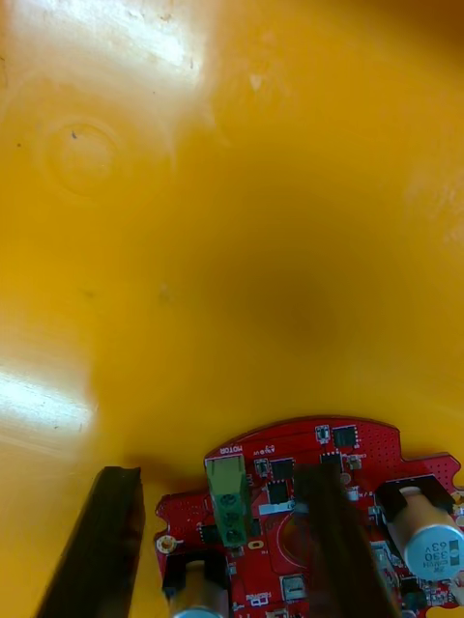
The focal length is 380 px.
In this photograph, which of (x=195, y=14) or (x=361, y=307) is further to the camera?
(x=361, y=307)

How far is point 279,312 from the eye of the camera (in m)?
0.093

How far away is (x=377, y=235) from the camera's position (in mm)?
87

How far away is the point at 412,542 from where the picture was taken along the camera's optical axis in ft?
0.294

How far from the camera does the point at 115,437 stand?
0.104m

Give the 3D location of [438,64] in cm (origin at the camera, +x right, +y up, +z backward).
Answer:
(4.4, 4.8, -7.6)

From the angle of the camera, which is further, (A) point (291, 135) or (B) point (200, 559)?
(B) point (200, 559)

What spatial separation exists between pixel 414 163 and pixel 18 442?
0.400 ft

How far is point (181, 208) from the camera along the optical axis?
0.276ft

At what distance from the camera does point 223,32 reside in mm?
73

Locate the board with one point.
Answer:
(290, 483)

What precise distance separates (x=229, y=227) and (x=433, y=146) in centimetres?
4.7

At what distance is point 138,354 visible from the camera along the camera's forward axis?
9.6 cm

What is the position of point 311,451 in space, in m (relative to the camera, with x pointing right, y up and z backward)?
(0.024, -0.041, -0.103)

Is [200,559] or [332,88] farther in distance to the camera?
[200,559]

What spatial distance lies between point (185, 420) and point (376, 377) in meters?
0.052

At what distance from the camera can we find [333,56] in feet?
0.246

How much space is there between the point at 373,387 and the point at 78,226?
0.084 m
